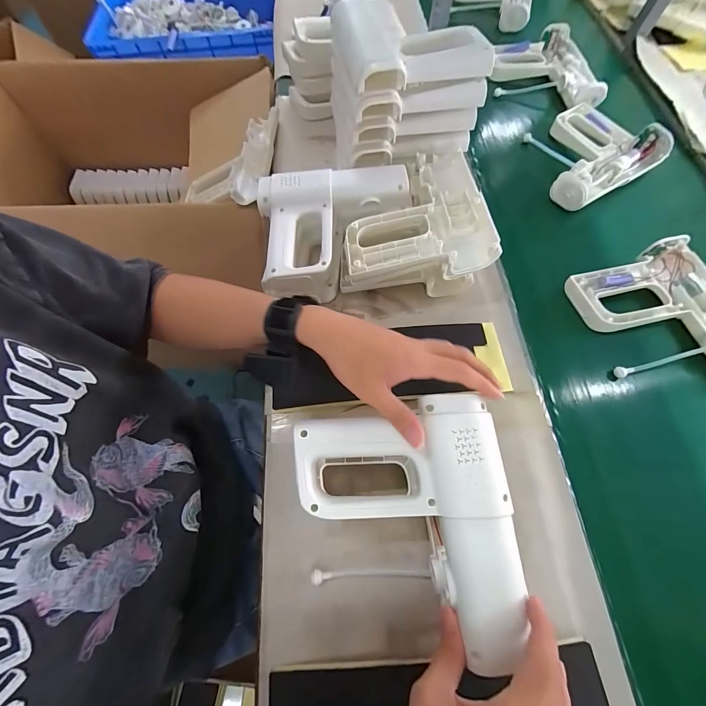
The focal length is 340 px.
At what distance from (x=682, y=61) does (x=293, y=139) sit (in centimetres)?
81.4

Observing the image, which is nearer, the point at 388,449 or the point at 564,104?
the point at 388,449

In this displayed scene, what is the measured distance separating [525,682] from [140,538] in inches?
13.48

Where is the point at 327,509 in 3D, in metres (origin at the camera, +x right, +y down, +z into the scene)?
(-0.022, 0.134, 0.295)

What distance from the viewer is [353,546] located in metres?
0.375

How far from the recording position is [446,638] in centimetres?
27.0

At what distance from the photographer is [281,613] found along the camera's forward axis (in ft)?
1.147

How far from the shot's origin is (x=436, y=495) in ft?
0.963

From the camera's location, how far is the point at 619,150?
1.923 feet

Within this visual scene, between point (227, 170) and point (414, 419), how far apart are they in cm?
56.5

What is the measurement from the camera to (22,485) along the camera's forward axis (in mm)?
224

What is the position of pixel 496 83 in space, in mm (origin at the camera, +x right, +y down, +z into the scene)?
(283, -533, 670)

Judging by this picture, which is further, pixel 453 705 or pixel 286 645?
pixel 286 645

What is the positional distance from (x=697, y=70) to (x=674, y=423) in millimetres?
707

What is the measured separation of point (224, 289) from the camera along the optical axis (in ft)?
1.191

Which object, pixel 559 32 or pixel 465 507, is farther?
pixel 559 32

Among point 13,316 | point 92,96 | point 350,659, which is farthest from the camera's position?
point 92,96

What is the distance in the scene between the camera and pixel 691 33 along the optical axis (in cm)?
71.7

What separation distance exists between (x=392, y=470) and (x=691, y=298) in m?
0.463

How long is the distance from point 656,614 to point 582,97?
89.0cm

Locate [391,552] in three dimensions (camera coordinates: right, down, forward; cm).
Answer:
(4.0, 21.2, 36.9)

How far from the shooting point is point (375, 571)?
0.350 metres

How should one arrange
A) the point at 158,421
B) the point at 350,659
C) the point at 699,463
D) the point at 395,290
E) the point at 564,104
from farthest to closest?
the point at 564,104 > the point at 699,463 > the point at 395,290 > the point at 158,421 > the point at 350,659
